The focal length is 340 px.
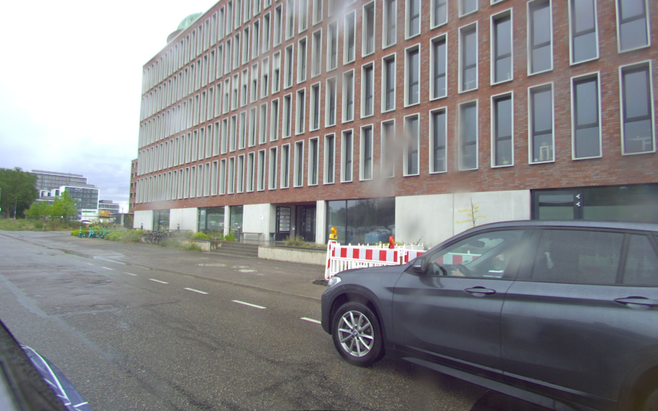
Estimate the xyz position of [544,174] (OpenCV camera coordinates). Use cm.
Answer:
(816, -109, 1266)

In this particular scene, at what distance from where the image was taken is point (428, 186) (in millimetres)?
15779

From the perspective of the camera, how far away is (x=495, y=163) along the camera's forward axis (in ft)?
45.5

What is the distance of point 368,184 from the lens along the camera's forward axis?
18.2 m

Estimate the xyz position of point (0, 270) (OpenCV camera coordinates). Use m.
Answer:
(-8.93, 1.78, 9.44)

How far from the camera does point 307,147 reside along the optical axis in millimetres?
21737

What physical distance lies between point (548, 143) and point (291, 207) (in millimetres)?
16766

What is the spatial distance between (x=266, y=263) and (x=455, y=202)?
8.59 meters

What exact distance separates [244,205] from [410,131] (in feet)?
46.8

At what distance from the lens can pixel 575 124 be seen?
40.0 feet

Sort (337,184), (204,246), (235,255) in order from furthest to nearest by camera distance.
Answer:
(204,246) → (337,184) → (235,255)

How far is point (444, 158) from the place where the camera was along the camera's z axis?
1637cm

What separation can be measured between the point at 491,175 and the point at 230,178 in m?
20.2

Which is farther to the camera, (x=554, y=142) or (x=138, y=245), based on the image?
(x=138, y=245)

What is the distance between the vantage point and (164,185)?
37292 millimetres

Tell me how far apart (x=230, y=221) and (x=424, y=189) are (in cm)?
1714

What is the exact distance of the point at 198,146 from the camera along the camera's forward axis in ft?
105

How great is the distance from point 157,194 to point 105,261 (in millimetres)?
25446

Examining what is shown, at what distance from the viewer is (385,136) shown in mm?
17910

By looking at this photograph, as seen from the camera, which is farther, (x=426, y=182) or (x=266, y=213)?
(x=266, y=213)

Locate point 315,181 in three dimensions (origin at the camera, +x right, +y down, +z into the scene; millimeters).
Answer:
(-560, -1449, 21716)

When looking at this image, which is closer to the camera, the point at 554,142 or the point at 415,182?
the point at 554,142

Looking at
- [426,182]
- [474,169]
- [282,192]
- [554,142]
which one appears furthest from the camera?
[282,192]
